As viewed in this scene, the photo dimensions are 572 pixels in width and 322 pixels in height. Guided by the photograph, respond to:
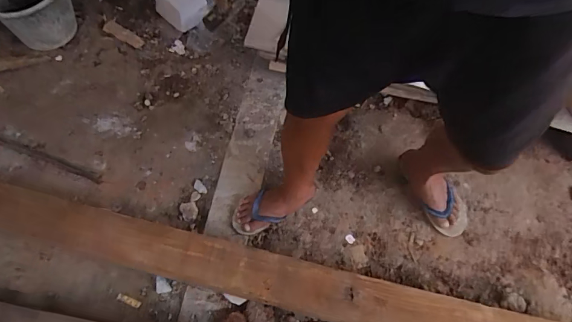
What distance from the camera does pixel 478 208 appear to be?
1255 mm

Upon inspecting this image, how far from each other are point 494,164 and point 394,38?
29.1 centimetres

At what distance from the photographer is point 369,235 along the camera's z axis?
1.198 meters

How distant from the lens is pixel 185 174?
1.251 metres

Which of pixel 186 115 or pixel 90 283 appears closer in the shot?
pixel 90 283

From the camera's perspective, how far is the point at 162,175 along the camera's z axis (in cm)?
123.3

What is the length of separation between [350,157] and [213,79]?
0.562m

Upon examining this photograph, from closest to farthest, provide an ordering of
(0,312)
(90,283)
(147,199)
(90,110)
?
(0,312), (90,283), (147,199), (90,110)

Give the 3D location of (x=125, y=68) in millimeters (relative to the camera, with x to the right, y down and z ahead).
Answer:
(-578, -333, 1406)

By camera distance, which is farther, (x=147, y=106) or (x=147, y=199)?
(x=147, y=106)

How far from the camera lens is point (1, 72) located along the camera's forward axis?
128.2 cm

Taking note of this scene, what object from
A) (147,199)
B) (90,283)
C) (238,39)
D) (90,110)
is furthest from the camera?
(238,39)

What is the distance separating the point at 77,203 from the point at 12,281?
0.861 feet

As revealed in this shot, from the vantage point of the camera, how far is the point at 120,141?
4.167 feet

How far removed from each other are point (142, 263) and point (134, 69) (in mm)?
734

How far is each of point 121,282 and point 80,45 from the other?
939mm

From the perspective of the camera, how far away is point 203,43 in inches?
59.92

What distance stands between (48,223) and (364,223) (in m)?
0.903

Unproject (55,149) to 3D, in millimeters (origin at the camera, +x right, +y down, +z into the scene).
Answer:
(-713, -36, 1177)

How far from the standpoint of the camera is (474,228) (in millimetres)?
1212

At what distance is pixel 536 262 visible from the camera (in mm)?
1187

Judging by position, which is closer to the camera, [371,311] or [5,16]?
[371,311]

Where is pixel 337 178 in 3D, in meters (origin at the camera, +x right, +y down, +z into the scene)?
(0.158, 0.056, 1.275)
